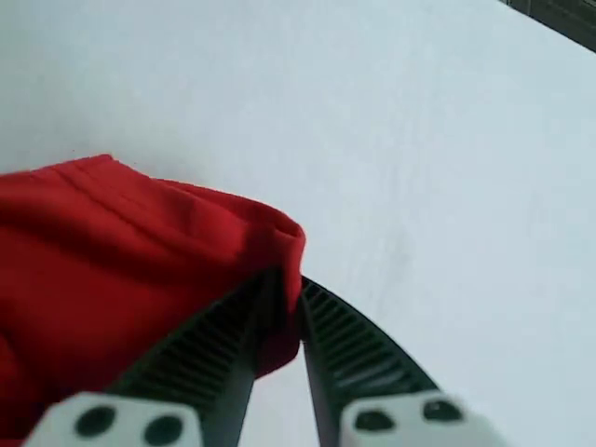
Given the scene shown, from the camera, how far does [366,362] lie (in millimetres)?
92

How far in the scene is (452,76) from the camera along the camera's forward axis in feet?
0.736

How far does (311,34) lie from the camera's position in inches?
8.10

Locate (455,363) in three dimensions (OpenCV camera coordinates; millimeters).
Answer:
(68, 64, 193)

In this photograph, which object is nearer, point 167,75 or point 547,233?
point 167,75

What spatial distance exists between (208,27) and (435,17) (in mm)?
123

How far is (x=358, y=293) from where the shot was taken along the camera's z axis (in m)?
0.186

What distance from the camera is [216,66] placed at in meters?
0.189

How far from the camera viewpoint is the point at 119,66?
17.7cm

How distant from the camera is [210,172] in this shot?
17.9cm

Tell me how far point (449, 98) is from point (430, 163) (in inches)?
1.56

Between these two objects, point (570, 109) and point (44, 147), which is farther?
point (570, 109)

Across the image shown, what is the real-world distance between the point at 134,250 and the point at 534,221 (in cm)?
19.3

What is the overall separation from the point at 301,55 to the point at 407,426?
175 mm

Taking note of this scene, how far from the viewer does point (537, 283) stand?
0.213 metres

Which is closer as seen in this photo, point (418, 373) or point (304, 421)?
point (418, 373)

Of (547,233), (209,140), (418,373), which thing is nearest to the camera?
(418,373)

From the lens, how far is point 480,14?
0.238m

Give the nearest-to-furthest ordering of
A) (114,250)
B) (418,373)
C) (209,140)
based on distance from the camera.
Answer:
(418,373) < (114,250) < (209,140)

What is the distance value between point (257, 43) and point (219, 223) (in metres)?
0.095

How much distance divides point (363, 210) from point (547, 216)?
0.342 feet

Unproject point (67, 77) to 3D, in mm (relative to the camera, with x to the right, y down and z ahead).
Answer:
(-97, -59, 170)

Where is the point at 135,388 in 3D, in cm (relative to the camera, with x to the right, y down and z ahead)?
(-3.3, 3.2, 8.2)
